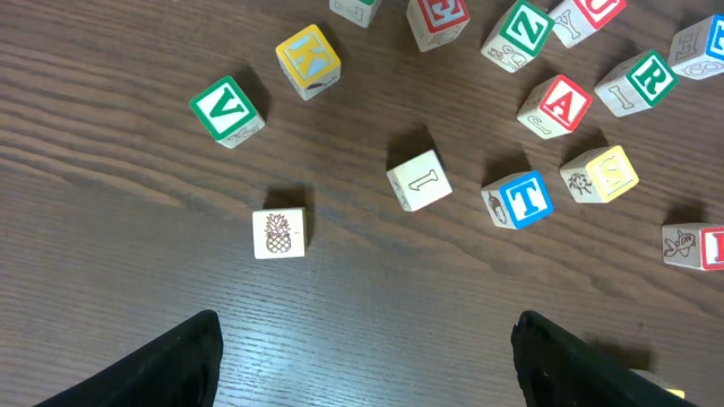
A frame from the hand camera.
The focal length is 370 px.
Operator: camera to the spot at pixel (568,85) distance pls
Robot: approximately 24.1 cm
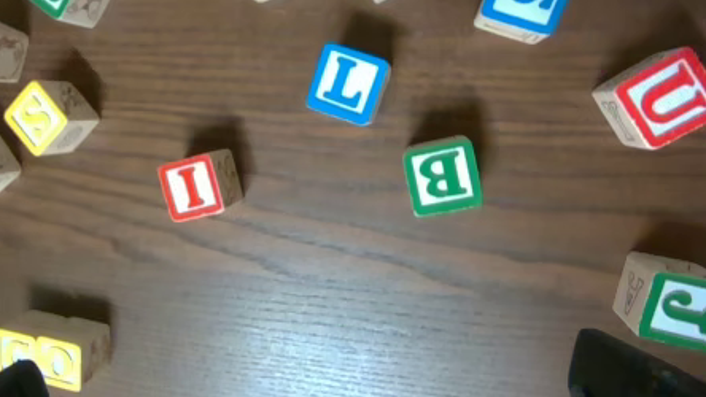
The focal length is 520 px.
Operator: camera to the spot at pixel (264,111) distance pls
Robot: approximately 26.8 cm
